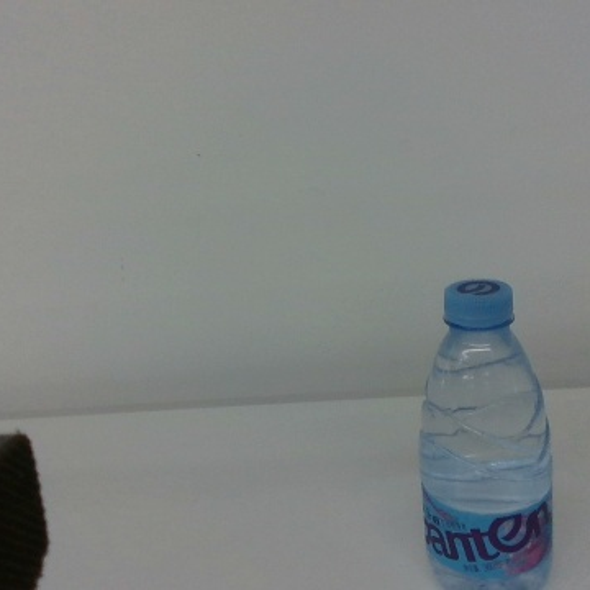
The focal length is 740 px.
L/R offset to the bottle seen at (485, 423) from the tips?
Estimate: 78 millimetres to the right.

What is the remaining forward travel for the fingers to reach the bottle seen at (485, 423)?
Looks like 201 millimetres.

